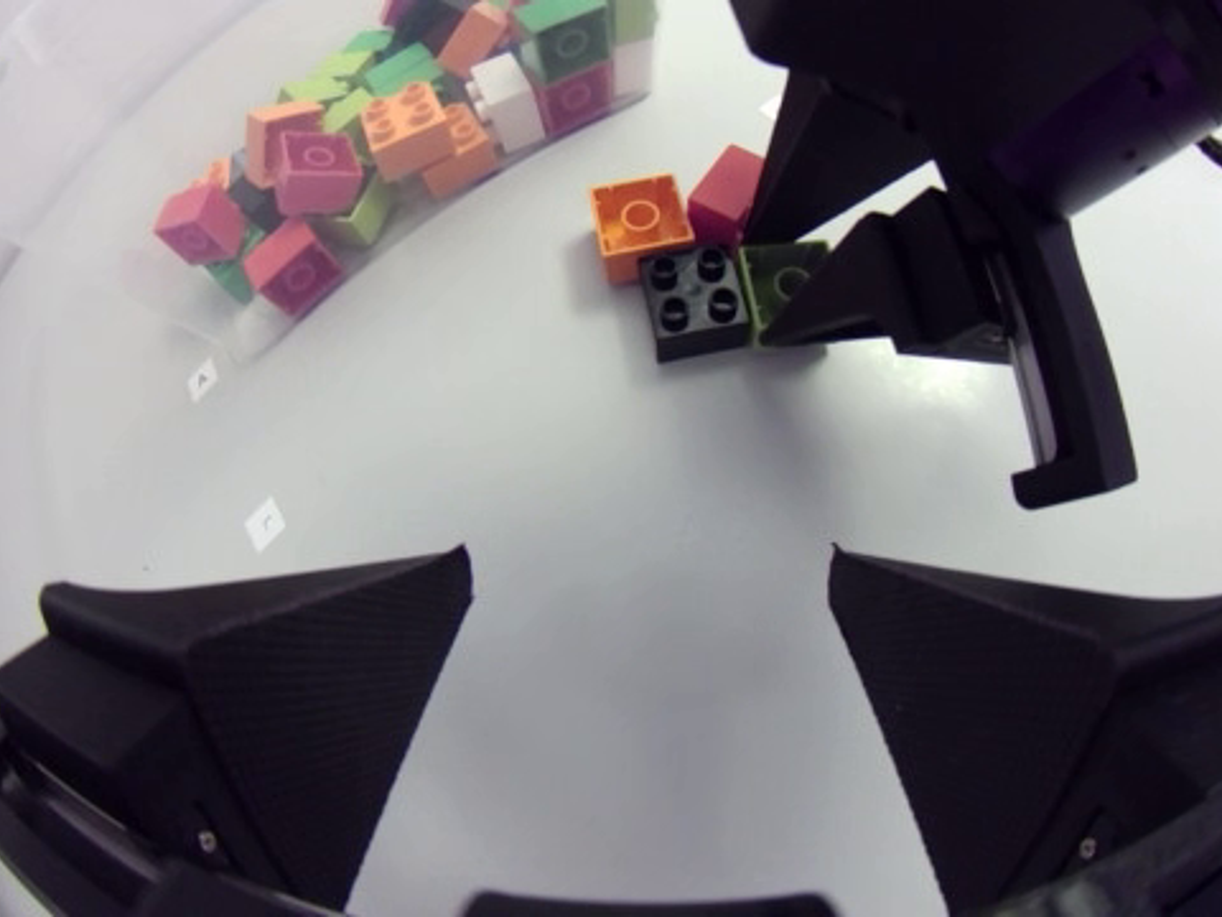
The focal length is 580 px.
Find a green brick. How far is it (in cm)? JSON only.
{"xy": [561, 24], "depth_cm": 17.1}
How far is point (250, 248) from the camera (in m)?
0.156
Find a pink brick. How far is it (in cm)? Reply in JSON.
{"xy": [199, 220], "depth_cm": 12.8}
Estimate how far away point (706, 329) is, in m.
0.183
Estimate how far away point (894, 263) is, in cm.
10.5
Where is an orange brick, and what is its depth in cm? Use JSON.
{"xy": [640, 220], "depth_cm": 20.0}
